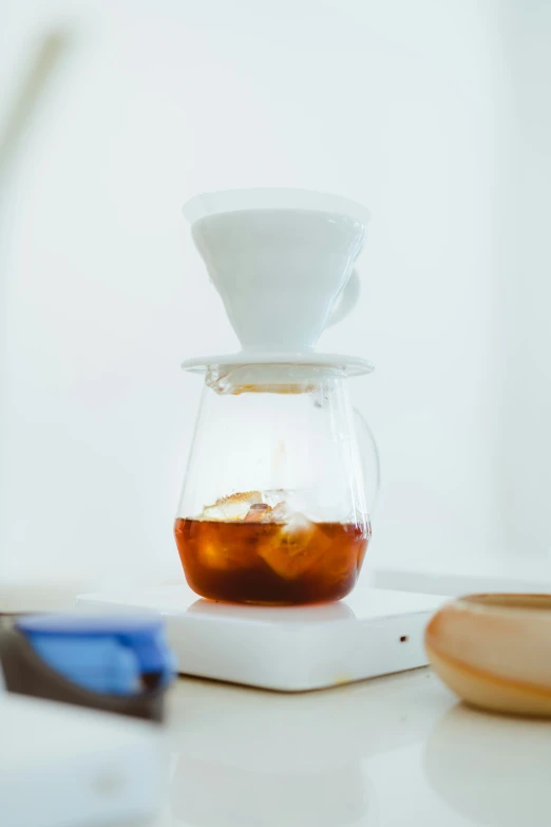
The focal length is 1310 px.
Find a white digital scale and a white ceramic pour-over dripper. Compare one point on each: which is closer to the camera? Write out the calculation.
White digital scale: at (286, 635), depth: about 72.4 cm
White ceramic pour-over dripper: at (279, 263), depth: about 82.0 cm
Comparison: 72.4 < 82.0
Closer: white digital scale
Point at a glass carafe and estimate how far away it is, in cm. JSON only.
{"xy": [277, 488], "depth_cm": 82.8}
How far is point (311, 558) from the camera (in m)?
0.81
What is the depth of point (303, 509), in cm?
81.7
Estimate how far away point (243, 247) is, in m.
0.82
